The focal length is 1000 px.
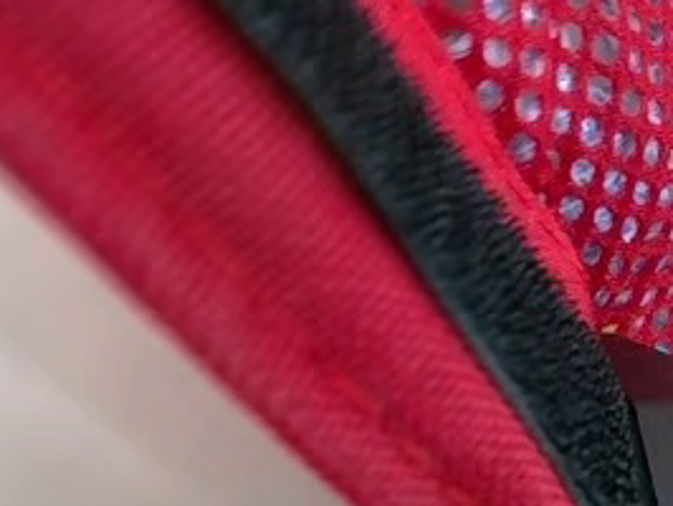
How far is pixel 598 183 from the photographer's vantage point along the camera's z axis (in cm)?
8.7

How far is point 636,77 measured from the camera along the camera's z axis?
0.290ft

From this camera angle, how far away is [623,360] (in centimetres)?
7.3

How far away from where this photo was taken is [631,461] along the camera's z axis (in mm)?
63
